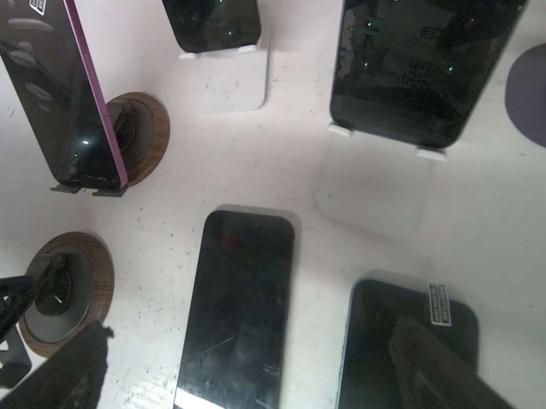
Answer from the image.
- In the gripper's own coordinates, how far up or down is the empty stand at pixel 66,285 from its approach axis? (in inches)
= down by 4.1
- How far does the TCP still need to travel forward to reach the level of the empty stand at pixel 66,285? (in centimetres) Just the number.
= 11.6
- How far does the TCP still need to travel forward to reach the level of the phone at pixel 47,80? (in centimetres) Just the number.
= 14.8
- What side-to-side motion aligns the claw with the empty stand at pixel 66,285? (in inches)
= left by 6.2
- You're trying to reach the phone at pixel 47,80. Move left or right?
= left
